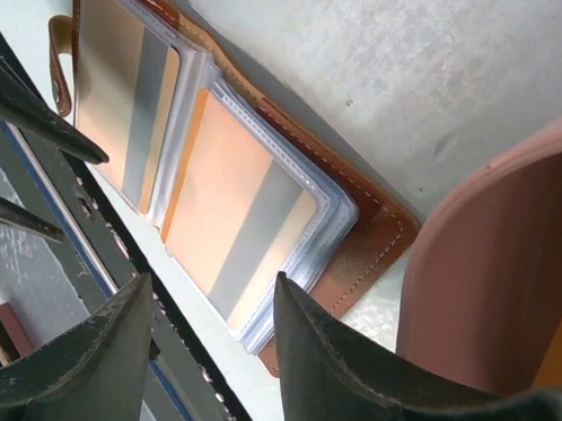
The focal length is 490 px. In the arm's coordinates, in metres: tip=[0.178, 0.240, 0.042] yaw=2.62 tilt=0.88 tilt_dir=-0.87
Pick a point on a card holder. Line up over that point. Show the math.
Card holder: pixel (380, 235)
Spot straight below the gripper: (265, 254)
Error right in the image ≈ 0.035 m
Error up in the image ≈ 0.024 m
Image right, in the arm's axes = (cos(yaw), sin(yaw)) = (cos(2.62), sin(2.62)) = (-0.867, 0.498)
Image up, in the arm's axes = (-sin(yaw), cos(yaw)) = (-0.498, -0.867)
Move = error right × image right + error up × image up = 0.035 × (-0.867, 0.498) + 0.024 × (-0.498, -0.867) = (-0.042, -0.003) m
Target = tip + move = (0.178, 0.240) + (-0.042, -0.003) = (0.136, 0.237) m
Length of the move = √((-0.042)² + (-0.003)²) = 0.042 m
Lined up before the move (within 0.02 m)? 0.042 ≥ 0.02, so no
